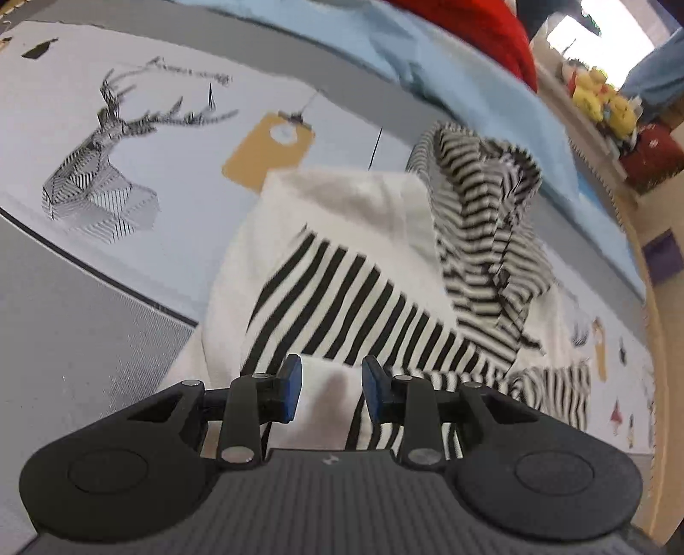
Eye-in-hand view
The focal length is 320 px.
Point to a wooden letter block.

I can't tell, because I don't see any wooden letter block.

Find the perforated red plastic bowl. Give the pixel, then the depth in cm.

I can't find the perforated red plastic bowl in this picture.

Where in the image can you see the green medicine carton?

I can't spot any green medicine carton.

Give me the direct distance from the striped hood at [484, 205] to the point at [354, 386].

25.2 centimetres.

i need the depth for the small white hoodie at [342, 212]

27.2 centimetres.

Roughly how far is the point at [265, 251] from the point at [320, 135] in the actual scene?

17.2 centimetres.

